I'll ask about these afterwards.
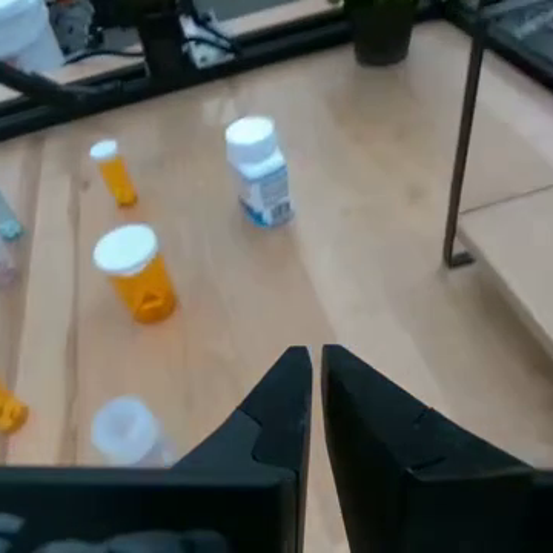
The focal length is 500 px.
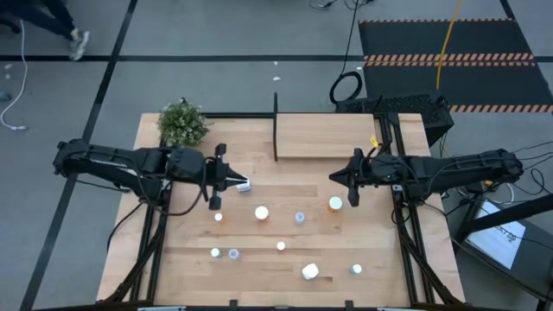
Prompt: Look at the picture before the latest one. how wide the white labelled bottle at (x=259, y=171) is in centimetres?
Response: 3.9

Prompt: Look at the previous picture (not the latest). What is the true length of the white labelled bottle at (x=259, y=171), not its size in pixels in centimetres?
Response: 9.2

